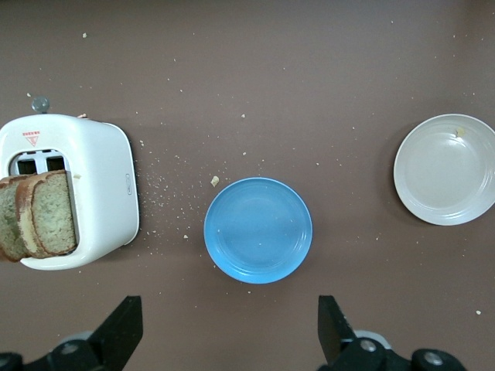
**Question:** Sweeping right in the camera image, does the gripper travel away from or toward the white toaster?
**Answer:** away from

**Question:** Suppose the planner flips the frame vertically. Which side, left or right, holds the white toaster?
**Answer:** left

